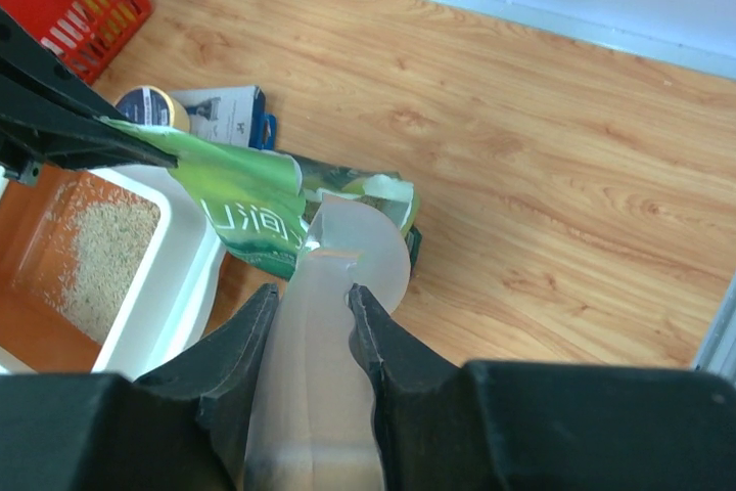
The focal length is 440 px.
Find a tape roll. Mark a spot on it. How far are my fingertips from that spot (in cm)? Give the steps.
Where the fingertips would meet: pixel (293, 296), depth ≈ 14.9 cm
Tape roll: pixel (145, 104), depth ≈ 54.9 cm
Forward = object depth - fingertip depth = 54.9 - 14.9 = 40.0 cm
Right of the fingertips ≈ -20.2 cm
Down from the fingertips ≈ -19.2 cm
Straight-line distance = √(forward² + right² + down²) = √(40.0² + (-20.2)² + (-19.2)²) = 48.8 cm
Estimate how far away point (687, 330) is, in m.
0.42
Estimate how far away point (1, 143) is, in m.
0.24
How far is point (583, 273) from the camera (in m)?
0.46
